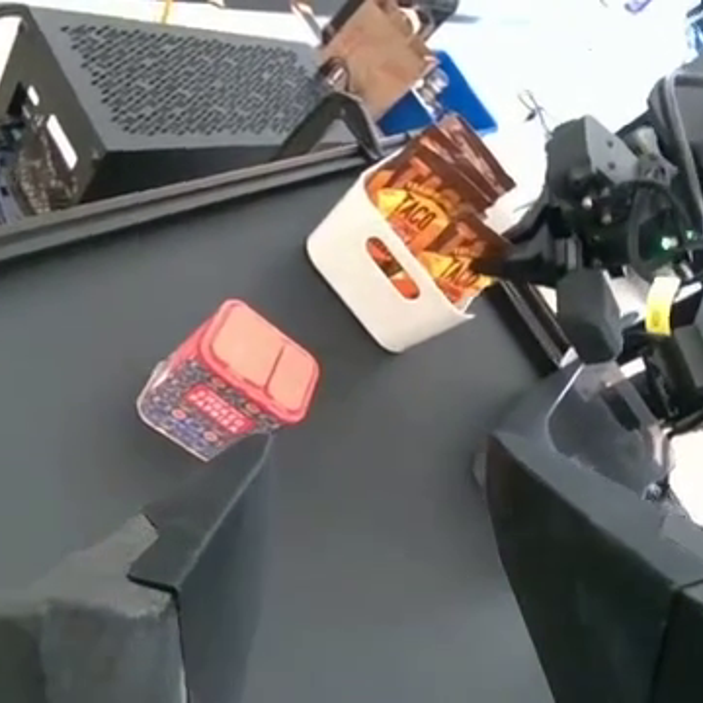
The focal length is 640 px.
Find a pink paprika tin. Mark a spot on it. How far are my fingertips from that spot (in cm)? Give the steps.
Where the fingertips would meet: pixel (374, 468), depth ≈ 11.0 cm
Pink paprika tin: pixel (229, 389), depth ≈ 32.3 cm
Forward = object depth − fingertip depth = 32.3 − 11.0 = 21.3 cm
Right of the fingertips ≈ -5.4 cm
Down from the fingertips ≈ -0.3 cm
Total distance = √(forward² + right² + down²) = √(21.3² + (-5.4)² + (-0.3)²) = 22.0 cm
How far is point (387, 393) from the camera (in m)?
0.513
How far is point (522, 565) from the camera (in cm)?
9.0
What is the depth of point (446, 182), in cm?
48.1
